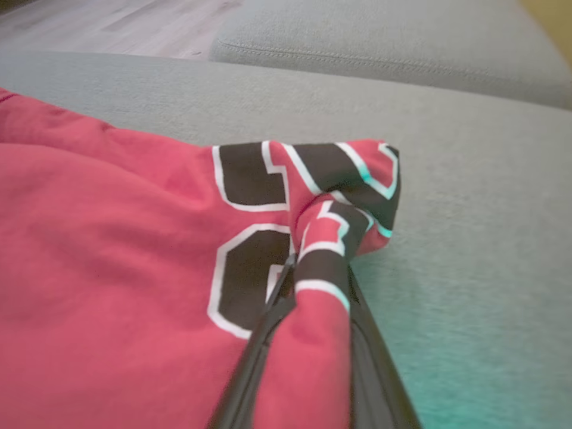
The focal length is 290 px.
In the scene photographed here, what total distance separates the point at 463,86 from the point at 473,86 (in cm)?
1.5

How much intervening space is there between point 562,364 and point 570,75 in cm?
44.8

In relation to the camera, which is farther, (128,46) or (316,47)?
(128,46)

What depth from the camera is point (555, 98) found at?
355mm

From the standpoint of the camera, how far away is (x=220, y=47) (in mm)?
440

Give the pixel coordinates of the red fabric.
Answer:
(80,238)

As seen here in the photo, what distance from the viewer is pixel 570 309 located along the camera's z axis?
0.099 m

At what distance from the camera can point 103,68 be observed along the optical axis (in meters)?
0.276

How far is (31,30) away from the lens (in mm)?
1582

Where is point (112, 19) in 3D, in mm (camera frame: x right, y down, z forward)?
(-867, -974, 1588)

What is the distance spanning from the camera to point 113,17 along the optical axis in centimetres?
161.2

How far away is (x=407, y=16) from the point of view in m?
0.396

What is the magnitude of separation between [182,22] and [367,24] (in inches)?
56.10

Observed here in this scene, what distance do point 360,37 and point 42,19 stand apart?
6.862 feet

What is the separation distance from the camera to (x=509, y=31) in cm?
36.9

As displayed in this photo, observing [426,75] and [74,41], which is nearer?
[426,75]

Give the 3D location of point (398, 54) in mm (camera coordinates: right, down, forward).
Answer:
(145, -205, 378)

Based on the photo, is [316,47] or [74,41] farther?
[74,41]
